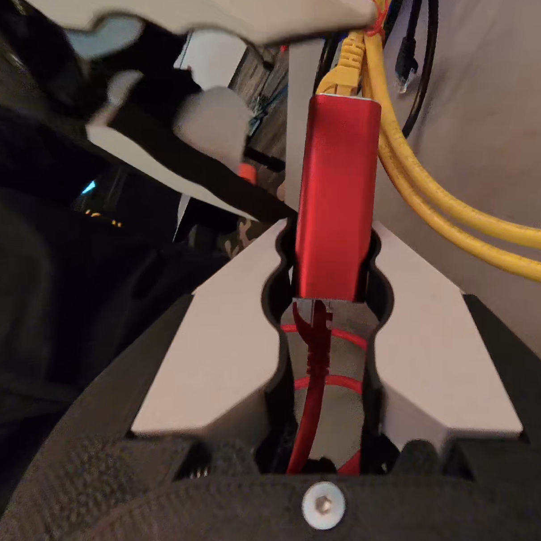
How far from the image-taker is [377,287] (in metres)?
0.099

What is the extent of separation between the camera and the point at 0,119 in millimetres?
392

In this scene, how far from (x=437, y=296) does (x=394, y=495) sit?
2.03 inches

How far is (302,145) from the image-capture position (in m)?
0.442

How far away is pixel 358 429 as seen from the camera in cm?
22.1

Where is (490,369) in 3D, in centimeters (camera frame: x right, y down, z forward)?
(4.6, 2.0, 6.8)

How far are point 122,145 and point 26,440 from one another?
0.857 feet

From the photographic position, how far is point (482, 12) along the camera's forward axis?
8.33 inches

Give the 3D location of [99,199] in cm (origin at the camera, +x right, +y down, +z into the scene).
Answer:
(-40.6, -18.3, 98.7)

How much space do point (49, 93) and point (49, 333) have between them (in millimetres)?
245

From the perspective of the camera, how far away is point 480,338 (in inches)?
2.93

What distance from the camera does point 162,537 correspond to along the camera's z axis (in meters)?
0.051

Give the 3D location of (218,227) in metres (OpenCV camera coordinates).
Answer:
(-0.084, -0.085, 0.709)

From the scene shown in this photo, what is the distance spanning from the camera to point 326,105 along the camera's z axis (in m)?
0.107

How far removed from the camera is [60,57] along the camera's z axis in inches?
5.61

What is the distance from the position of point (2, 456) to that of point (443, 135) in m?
0.386
